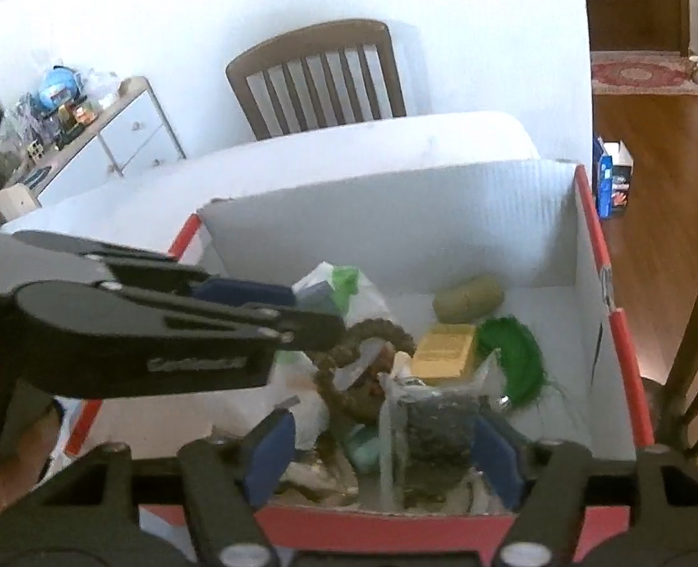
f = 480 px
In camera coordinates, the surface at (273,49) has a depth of 115 cm.
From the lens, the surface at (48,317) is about 12 cm away.
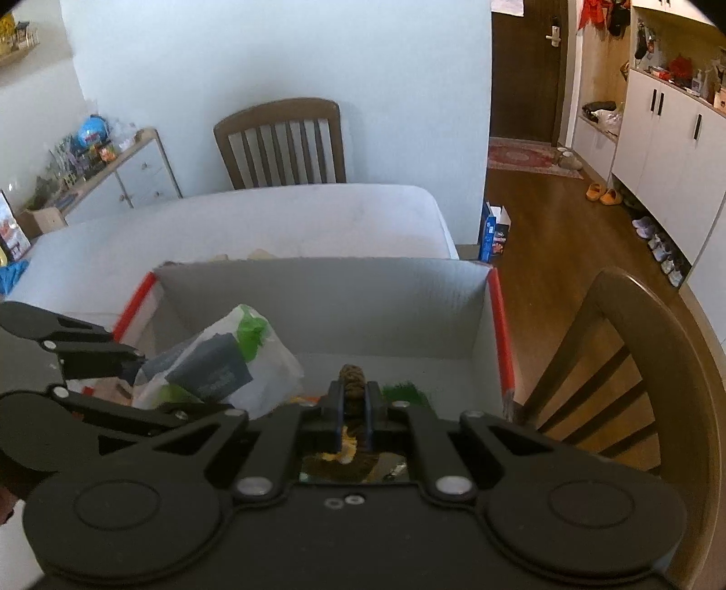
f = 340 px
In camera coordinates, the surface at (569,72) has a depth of 178 cm.
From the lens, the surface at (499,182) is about 202 cm away.
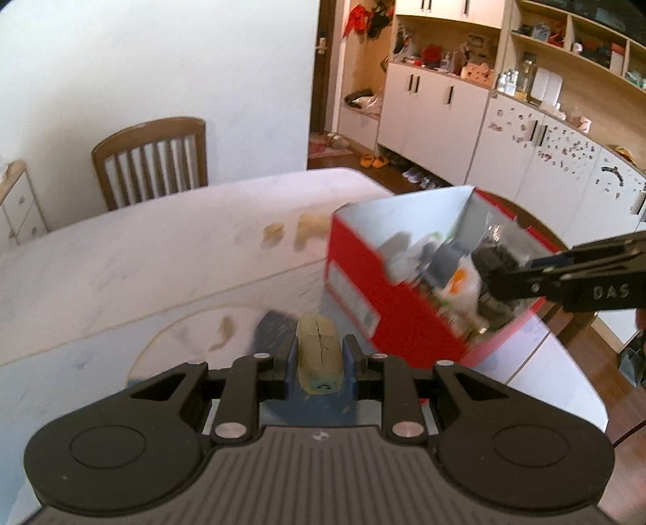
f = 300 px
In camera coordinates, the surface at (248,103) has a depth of 112 cm.
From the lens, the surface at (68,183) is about 86 cm away.
